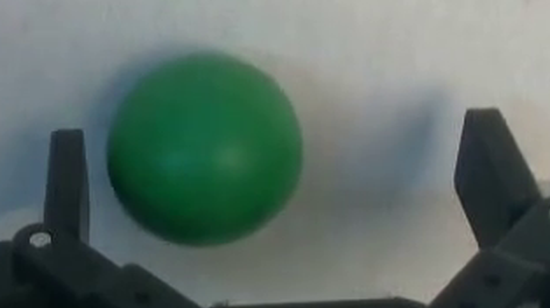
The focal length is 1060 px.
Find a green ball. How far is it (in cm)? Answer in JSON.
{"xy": [204, 146], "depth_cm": 22.3}
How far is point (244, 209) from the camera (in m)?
0.232
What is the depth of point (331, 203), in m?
0.280
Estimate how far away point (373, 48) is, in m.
0.251
